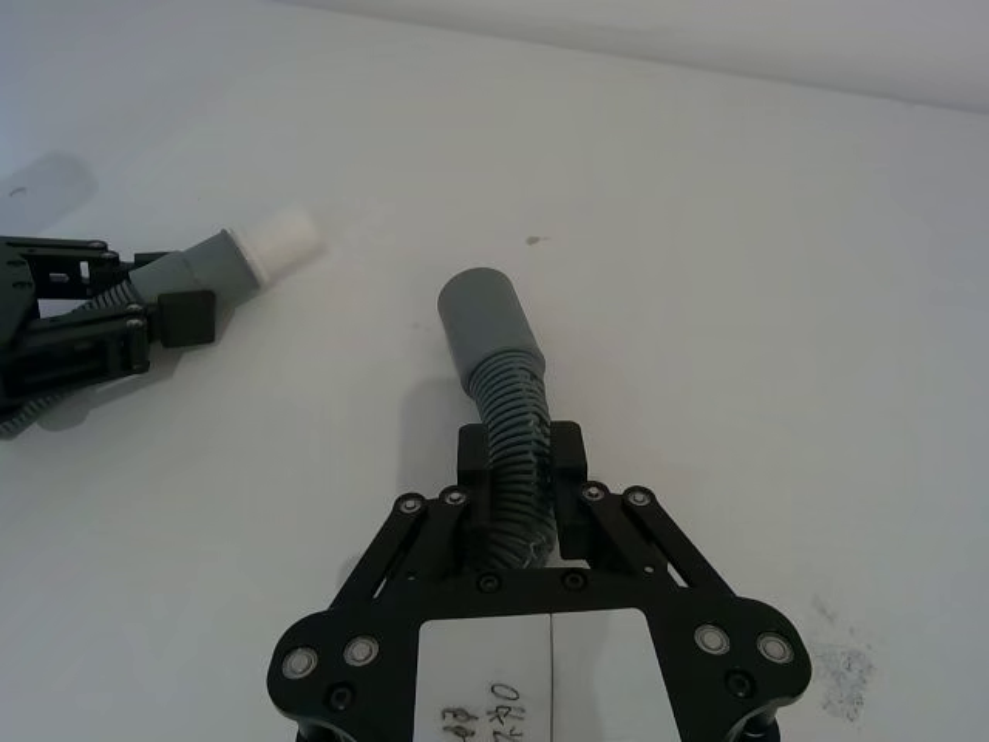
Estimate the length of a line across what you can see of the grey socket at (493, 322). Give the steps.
Physical span ≈ 2.5 cm
Edges: (447, 338), (524, 313)
Apparent span = √((524 - 447)² + (338 - 313)²) = 81 px
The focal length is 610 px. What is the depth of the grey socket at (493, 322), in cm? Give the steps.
Depth = focal length × physical span / apparent span = 610 × 2.5 / 81 = 18.8 cm
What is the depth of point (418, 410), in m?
0.194
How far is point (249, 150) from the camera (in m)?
0.273
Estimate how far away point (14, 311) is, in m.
0.164
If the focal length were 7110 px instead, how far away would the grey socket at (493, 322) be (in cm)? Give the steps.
Depth = focal length × physical span / apparent span = 7110 × 2.5 / 81 = 219.4 cm
